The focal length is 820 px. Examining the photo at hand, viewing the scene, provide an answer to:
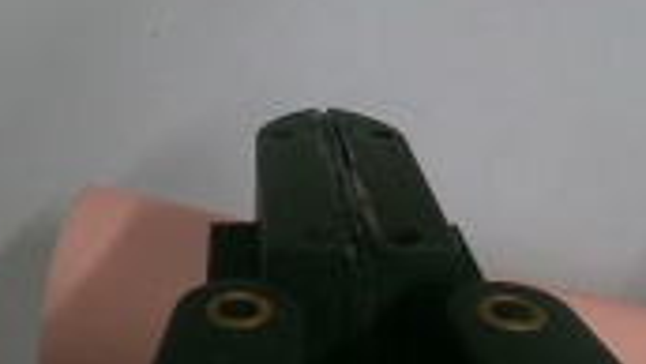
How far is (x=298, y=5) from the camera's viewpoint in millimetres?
159

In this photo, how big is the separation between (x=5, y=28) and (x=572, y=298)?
0.359 feet

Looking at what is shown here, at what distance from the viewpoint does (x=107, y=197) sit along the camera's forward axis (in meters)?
0.102

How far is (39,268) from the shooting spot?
0.445 feet

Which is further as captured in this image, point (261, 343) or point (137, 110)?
point (137, 110)

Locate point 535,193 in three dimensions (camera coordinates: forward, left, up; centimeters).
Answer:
(15.4, -3.8, -0.2)

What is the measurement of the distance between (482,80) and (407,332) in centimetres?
9.1

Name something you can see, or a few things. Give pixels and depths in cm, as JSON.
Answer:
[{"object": "pink handle", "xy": [140, 279], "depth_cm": 9.7}]

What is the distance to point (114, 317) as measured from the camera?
9.7 cm

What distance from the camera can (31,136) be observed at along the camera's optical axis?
142 millimetres

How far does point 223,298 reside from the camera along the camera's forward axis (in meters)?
0.074

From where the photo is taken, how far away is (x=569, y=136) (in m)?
0.159

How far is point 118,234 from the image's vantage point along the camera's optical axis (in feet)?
0.330

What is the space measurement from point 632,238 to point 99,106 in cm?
10.0

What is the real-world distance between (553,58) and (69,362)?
0.112 m

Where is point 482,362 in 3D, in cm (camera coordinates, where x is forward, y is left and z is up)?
(6.7, -1.2, -1.4)
